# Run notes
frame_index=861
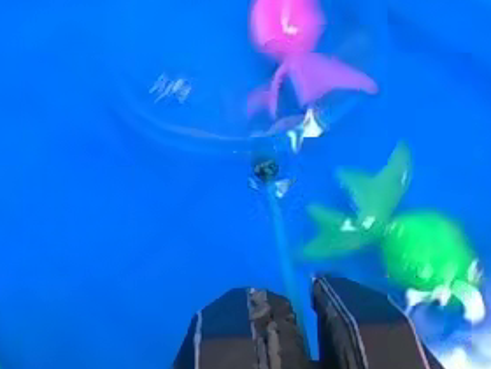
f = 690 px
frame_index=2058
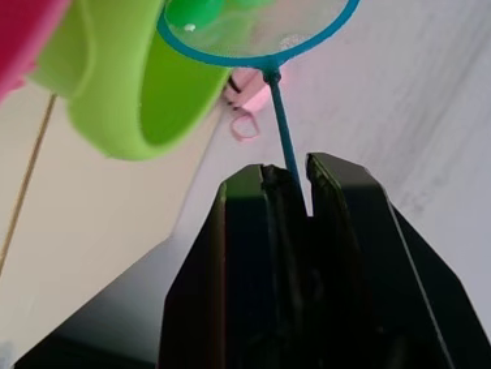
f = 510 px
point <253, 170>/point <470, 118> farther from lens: point <470, 118>
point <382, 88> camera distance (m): 0.634
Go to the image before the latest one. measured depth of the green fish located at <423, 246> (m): 0.144
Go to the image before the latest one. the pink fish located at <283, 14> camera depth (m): 0.174
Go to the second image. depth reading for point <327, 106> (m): 0.654
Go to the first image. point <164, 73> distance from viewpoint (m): 0.184
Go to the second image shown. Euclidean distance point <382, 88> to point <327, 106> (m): 0.071
